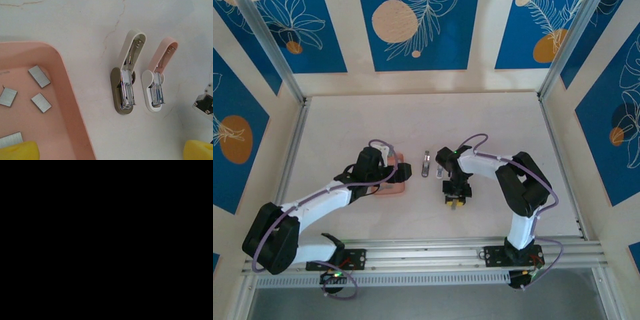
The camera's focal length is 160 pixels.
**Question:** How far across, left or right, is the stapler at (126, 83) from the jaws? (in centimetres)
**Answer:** right by 2.2 cm

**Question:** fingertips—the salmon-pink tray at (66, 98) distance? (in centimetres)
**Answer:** 9.0 cm

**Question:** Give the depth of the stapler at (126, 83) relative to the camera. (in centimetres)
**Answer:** 21.8 cm

